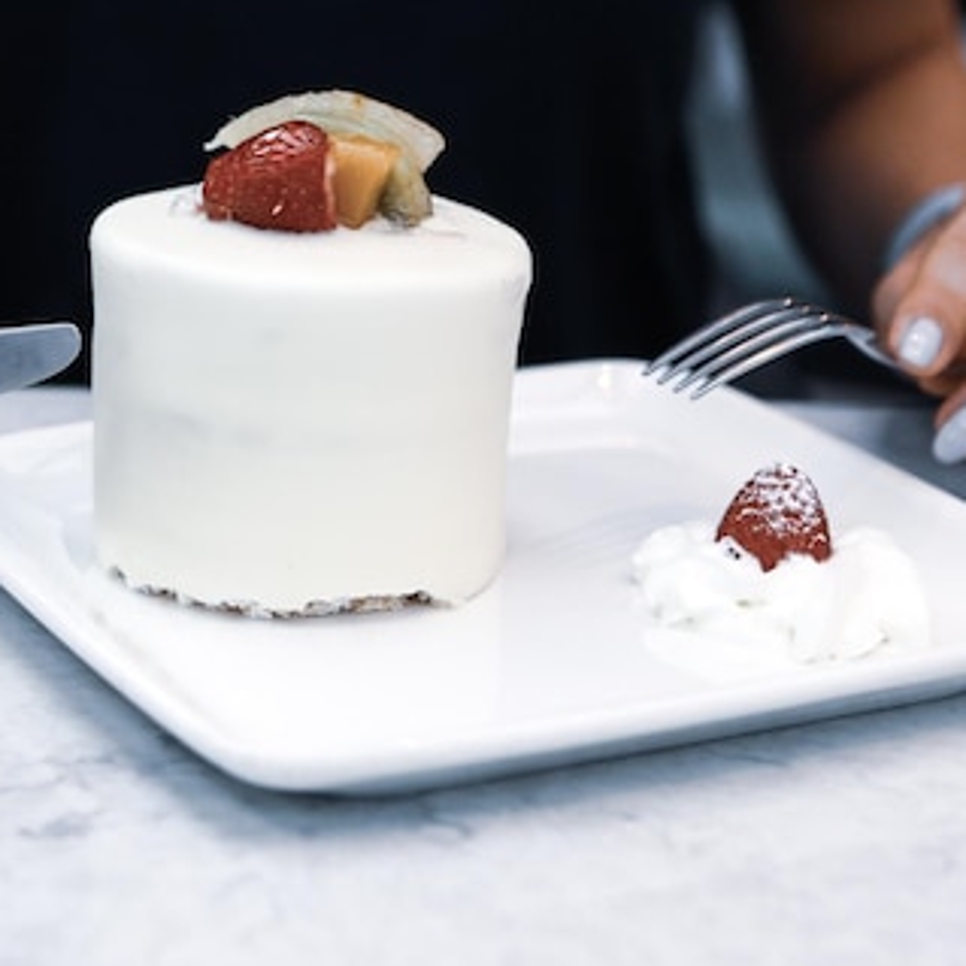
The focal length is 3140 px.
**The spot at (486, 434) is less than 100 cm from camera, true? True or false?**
true

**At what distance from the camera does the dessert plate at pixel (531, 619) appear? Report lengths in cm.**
~60.3 cm

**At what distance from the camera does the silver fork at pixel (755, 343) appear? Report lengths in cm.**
~68.0 cm

